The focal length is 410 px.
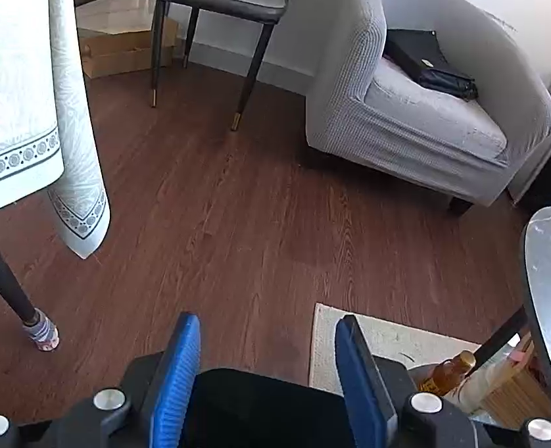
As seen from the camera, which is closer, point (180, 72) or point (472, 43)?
point (472, 43)

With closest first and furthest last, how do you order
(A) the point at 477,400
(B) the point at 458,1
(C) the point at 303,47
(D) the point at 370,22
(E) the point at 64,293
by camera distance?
(A) the point at 477,400 < (E) the point at 64,293 < (D) the point at 370,22 < (B) the point at 458,1 < (C) the point at 303,47

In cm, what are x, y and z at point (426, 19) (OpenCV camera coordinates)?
(56.7, -76.1, 129.7)

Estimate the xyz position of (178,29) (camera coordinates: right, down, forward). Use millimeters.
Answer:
(-408, -826, 1540)

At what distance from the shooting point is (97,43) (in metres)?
1.429

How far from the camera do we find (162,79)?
4.801 ft

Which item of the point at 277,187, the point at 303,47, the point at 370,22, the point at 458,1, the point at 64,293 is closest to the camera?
the point at 64,293

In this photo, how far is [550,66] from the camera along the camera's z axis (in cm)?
140.3

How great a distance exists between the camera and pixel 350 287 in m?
0.961

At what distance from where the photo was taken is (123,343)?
688mm

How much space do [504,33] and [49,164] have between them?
1.502 metres

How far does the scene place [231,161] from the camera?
119.3 cm

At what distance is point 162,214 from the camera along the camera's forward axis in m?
0.954

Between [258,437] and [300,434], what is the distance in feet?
0.245

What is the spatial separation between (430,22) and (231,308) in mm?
1244

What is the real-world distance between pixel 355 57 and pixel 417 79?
0.303 meters

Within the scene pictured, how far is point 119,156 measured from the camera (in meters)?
1.065

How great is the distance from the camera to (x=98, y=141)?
108.6 centimetres

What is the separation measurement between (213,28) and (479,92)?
1.077 meters

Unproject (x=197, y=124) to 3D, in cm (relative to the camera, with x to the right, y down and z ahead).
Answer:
(-25.7, -33.0, 129.2)

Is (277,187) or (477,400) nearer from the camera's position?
(477,400)

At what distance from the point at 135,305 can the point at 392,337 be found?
0.567 meters

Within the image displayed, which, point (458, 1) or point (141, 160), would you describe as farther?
point (458, 1)
